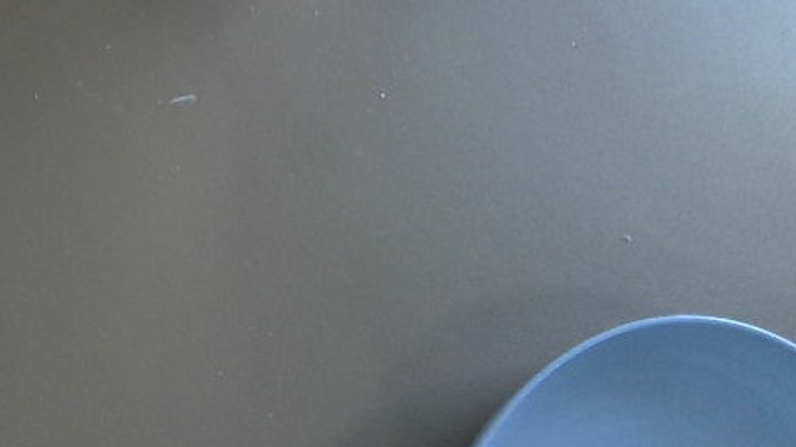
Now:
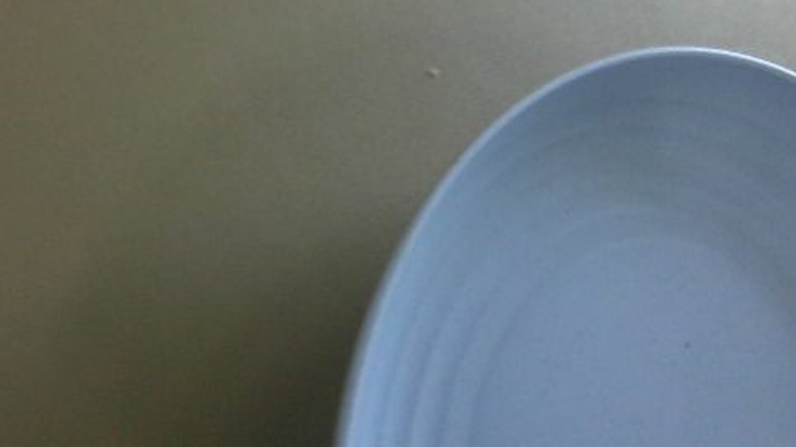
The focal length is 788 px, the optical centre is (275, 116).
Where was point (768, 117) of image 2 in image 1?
out of view
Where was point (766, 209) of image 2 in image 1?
out of view
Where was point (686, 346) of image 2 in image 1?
out of view
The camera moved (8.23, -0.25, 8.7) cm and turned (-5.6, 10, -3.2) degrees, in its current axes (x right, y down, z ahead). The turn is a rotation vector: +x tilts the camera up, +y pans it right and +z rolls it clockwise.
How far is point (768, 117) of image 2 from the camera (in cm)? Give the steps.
Same point in image 1: out of view, so can't triangulate
Depth by eye ≈ 22.3 cm
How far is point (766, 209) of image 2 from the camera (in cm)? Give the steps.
Same point in image 1: out of view, so can't triangulate
Depth by eye ≈ 22.9 cm
